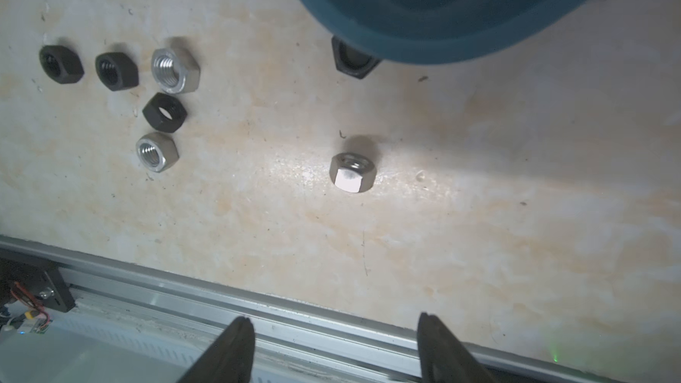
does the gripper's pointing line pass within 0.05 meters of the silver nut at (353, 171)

yes

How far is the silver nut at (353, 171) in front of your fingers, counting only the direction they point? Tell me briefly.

Roughly 0.067 meters.

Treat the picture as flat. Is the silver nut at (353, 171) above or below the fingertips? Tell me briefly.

The silver nut at (353, 171) appears above the fingertips in the picture.

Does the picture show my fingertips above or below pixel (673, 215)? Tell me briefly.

In the picture, the fingertips are below pixel (673, 215).

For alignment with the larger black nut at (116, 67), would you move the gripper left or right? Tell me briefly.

It's left for the larger black nut at (116, 67).

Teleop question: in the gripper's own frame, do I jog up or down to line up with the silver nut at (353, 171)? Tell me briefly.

You'd move up.

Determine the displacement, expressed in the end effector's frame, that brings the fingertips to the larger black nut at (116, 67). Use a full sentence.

Move the gripper 0.142 meters to the left, 0.071 meters up and 0.111 meters forward.

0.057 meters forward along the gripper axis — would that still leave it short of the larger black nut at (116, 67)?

yes

